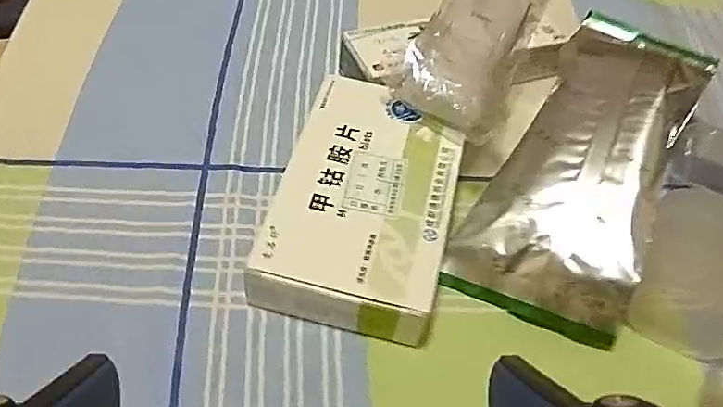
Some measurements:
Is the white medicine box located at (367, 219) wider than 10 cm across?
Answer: no
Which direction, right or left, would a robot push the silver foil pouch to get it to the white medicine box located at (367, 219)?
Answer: left
